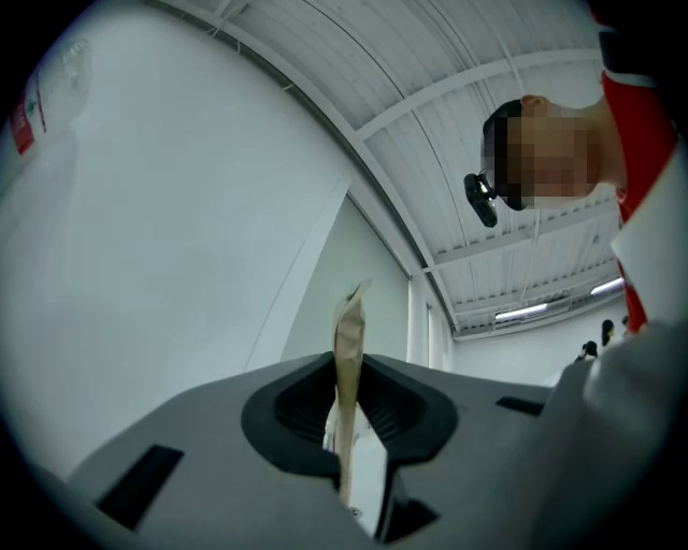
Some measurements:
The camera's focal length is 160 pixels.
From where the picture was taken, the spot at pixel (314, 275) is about 86.5 cm away.
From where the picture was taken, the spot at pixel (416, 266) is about 205.3 cm away.
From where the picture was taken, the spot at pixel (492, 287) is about 248.6 cm away.
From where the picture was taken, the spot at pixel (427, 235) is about 200.8 cm away.
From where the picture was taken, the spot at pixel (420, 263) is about 221.1 cm away.
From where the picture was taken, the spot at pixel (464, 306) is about 306.2 cm away.
